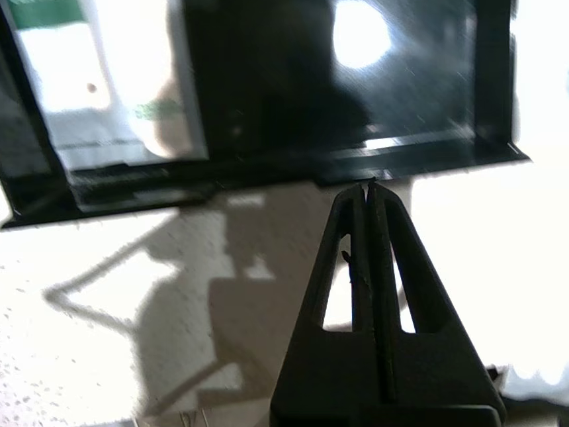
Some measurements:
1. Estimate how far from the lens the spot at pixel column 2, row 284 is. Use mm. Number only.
256
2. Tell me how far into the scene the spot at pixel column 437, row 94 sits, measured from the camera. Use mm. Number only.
207
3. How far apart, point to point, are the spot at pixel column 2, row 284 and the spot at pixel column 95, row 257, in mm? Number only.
55
